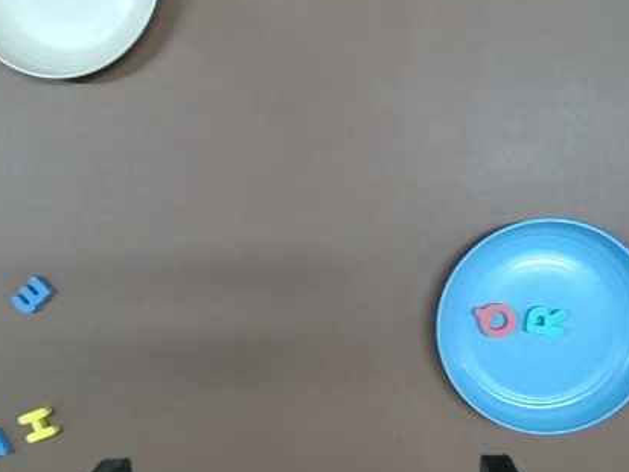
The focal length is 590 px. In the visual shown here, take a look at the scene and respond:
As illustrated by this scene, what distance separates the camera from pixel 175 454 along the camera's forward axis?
1.954 ft

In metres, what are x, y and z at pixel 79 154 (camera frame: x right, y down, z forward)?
(-0.228, -0.079, 0.588)

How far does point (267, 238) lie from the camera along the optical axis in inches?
22.38

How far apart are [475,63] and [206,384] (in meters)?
0.40

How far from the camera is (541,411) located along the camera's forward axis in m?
0.53

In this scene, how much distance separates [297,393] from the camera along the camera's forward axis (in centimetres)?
57.4

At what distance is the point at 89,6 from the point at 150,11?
7.1 centimetres

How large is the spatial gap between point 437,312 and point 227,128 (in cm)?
26.5

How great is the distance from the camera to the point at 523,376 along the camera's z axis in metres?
0.54

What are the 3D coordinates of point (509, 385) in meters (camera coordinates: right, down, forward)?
(0.182, 0.140, 0.538)

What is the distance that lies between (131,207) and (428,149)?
0.29 meters

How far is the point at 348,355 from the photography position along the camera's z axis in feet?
1.85

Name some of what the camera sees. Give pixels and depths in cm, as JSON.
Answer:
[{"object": "cream plate", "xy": [11, 26], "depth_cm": 58.1}, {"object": "blue plate", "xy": [602, 393], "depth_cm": 52.2}]

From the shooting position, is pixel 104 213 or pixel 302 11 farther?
pixel 104 213

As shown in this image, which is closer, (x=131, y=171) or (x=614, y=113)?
(x=614, y=113)

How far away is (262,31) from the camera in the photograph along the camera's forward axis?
55.7 cm

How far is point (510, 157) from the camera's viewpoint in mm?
534
